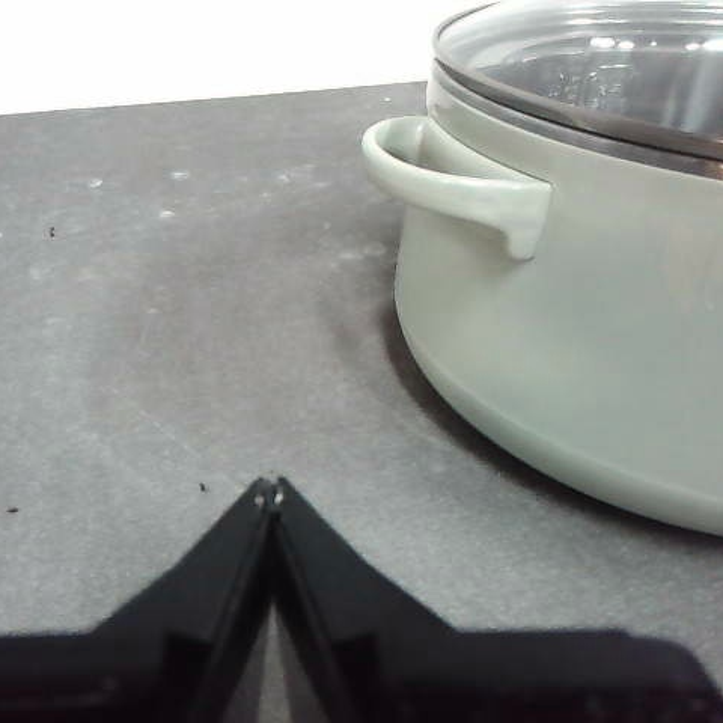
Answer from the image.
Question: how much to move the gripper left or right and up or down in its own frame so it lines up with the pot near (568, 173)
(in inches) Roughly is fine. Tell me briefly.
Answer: It's 3in right and 2in up.

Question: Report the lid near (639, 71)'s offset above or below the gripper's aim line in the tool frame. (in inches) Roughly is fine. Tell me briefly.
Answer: The gripper should go 3in up.

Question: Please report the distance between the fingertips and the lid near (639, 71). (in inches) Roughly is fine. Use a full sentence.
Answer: Right now, the lid near (639, 71) is 13in from the gripper tips.

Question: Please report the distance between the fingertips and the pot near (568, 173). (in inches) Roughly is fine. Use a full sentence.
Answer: Right now, the pot near (568, 173) is 5in from the gripper tips.

